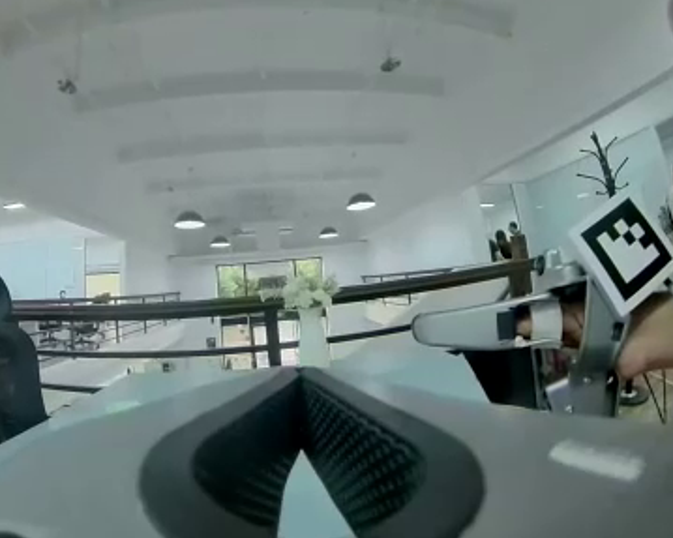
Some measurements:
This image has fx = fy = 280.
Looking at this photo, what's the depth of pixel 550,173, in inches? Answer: About 167.2 in from the camera.
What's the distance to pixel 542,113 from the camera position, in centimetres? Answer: About 260.9 cm from the camera.
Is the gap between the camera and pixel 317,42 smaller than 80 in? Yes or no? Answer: No.
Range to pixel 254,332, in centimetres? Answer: It's about 791.7 cm away.
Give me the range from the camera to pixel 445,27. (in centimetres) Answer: 253.4 cm or so.
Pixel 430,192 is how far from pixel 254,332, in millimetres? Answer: Close to 5951 mm.
